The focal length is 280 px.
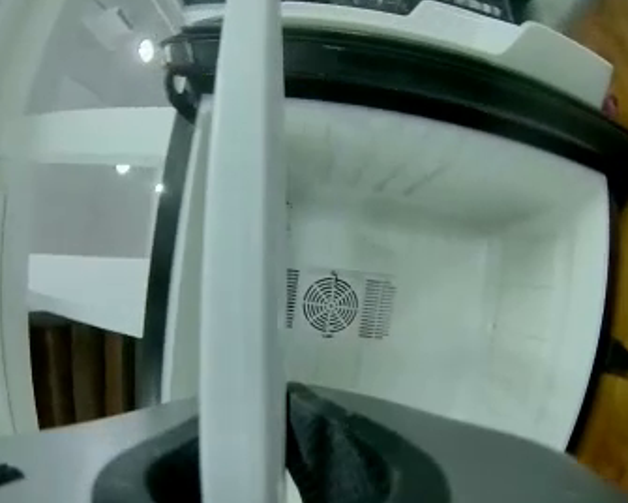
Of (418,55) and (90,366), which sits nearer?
(418,55)

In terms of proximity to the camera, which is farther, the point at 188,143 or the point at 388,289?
the point at 388,289

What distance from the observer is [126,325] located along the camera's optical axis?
1218 millimetres

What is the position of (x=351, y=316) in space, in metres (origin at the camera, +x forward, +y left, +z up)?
(0.428, -0.058, -0.099)

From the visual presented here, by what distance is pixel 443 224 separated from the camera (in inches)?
17.14

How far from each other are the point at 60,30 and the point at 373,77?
2.102m

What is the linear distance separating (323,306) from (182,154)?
0.974 feet

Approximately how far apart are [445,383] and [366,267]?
0.791ft

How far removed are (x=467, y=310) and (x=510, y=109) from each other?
0.329 m

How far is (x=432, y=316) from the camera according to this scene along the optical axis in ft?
1.428

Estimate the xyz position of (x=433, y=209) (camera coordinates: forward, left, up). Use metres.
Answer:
(0.421, -0.184, 0.064)

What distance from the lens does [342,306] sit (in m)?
0.428

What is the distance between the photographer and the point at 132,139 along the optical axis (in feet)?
3.199

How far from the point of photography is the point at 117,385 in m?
1.867

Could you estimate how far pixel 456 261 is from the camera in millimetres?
438

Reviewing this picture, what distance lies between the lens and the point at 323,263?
42.7 cm

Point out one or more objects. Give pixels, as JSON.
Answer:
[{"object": "shelf", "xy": [239, 111]}]

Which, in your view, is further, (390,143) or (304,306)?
(304,306)
